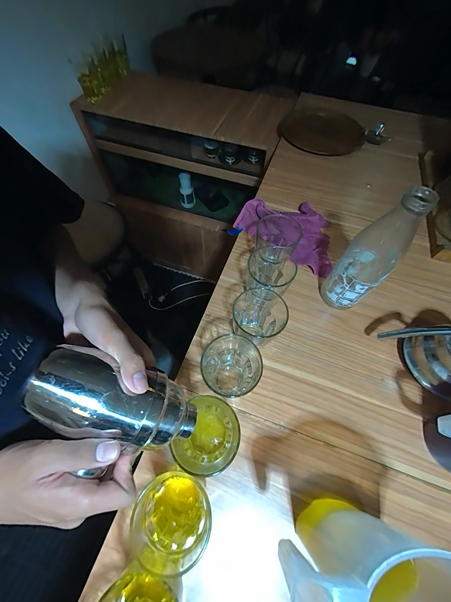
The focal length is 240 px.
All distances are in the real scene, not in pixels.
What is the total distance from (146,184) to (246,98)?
0.808 m

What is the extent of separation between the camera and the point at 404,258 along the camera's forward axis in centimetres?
60.1

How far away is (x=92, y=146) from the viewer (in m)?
1.125

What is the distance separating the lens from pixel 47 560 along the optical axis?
1032mm

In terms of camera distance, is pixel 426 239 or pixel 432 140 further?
pixel 432 140

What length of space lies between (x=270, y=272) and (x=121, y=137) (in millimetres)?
1088

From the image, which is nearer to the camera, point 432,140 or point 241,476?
point 241,476

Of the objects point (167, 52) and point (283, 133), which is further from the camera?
point (167, 52)

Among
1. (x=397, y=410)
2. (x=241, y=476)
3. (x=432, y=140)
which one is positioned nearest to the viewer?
(x=241, y=476)

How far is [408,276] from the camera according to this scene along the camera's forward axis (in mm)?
583

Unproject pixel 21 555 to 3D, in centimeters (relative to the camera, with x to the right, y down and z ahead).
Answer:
(-88.7, 110.1, 103.8)

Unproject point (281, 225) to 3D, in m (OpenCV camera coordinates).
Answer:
(0.150, -0.204, 0.643)

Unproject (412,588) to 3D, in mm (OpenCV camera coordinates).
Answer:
(217, 333, 278)

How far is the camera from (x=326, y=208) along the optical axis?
27.32 inches

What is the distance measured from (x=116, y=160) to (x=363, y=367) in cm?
173.5

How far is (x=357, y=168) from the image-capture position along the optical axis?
2.548ft

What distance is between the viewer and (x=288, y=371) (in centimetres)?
46.4

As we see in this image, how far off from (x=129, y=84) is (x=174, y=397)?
156.9cm

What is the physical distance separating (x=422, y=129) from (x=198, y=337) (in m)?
1.100

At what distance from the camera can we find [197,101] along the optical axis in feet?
3.892

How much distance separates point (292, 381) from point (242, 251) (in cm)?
32.6

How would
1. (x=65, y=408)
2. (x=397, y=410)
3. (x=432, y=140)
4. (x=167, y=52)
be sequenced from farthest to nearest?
(x=167, y=52) → (x=432, y=140) → (x=397, y=410) → (x=65, y=408)

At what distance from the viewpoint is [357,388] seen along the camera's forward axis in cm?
45.2
